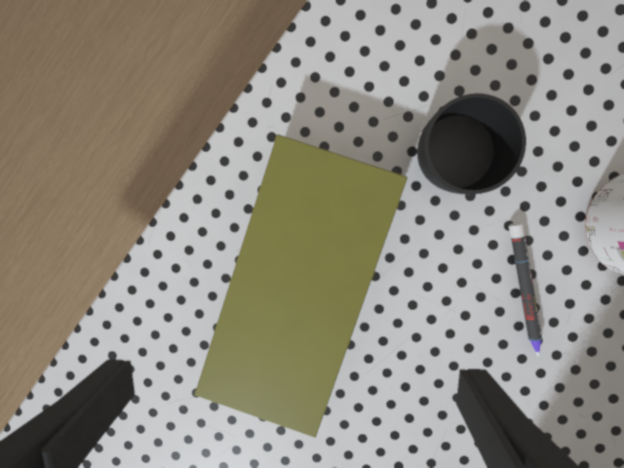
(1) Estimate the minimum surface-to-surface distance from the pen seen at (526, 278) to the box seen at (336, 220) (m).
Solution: 0.08 m
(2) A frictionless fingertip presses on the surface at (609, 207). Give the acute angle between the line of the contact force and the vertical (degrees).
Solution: 90 degrees
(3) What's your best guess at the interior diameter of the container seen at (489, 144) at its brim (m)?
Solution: 0.06 m
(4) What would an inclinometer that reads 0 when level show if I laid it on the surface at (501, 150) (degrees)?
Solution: 82 degrees
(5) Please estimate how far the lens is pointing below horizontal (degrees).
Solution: 84 degrees
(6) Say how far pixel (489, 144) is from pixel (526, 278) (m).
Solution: 0.10 m
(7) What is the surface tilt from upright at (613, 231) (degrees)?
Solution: 0 degrees
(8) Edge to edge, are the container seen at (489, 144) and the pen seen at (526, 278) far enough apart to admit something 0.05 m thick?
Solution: No
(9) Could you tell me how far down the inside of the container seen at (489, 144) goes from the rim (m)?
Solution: 0.03 m
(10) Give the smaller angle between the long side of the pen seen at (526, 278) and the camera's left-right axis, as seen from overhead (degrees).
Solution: 78 degrees
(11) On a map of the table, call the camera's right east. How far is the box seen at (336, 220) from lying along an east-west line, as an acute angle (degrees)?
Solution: 72 degrees
